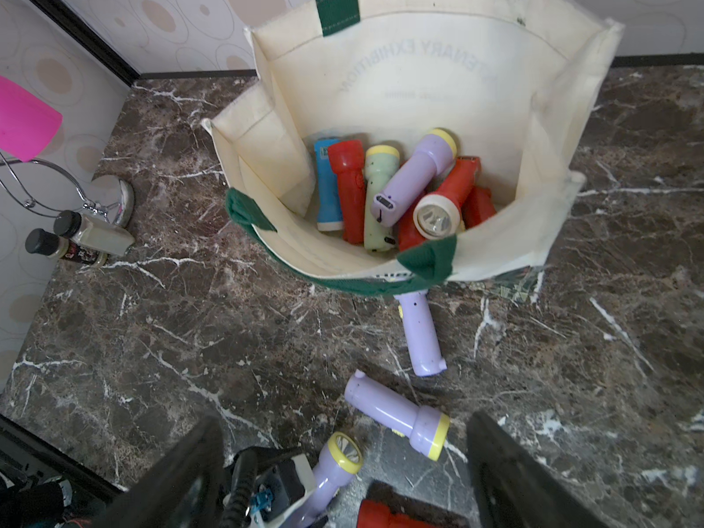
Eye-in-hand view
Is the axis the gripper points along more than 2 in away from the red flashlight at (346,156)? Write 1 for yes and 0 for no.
0
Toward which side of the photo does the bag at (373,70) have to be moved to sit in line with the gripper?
left
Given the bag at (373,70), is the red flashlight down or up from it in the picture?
down
